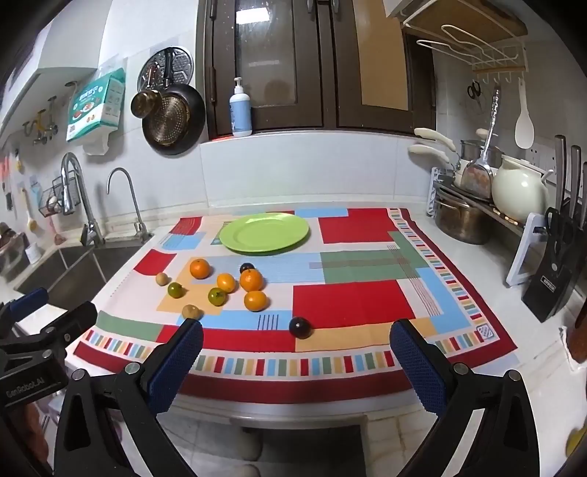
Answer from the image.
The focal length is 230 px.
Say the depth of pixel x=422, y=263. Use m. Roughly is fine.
That's 0.42 m.
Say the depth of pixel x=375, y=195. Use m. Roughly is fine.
That's 0.65 m.
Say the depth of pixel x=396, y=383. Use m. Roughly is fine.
That's 0.21 m.
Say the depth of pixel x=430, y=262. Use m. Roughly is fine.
That's 0.42 m.
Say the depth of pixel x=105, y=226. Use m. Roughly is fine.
That's 0.68 m.
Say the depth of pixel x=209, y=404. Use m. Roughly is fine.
That's 0.20 m.
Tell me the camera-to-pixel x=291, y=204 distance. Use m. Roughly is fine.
Estimated at 0.66 m.
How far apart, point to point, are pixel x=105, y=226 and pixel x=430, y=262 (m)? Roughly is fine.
Just about 1.11 m.
